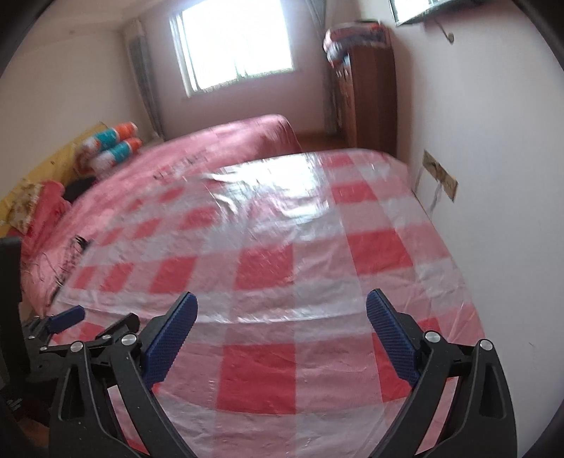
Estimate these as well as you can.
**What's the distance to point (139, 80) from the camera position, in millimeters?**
Depth: 1876 mm.

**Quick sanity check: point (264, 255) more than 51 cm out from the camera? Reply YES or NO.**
NO

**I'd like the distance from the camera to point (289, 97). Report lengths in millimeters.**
It's roughly 2147 mm from the lens.

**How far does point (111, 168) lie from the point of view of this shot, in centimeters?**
Around 148 cm.

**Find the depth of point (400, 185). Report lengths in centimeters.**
Point (400, 185) sits about 28 cm away.

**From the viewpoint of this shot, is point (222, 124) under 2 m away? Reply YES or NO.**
NO

